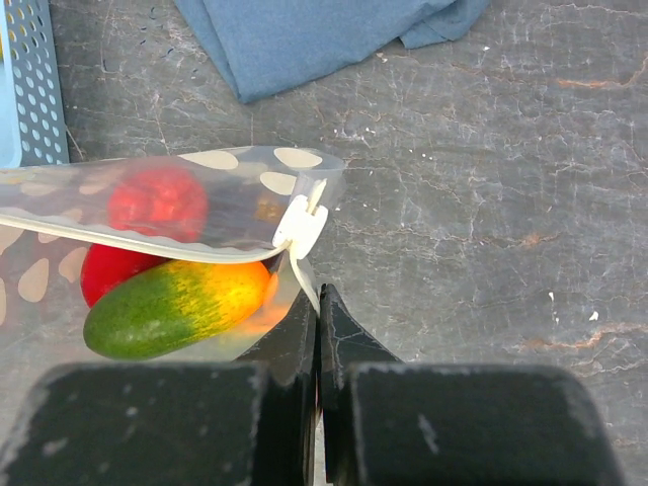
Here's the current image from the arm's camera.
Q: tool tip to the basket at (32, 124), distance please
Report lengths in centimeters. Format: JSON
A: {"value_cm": 29.3}
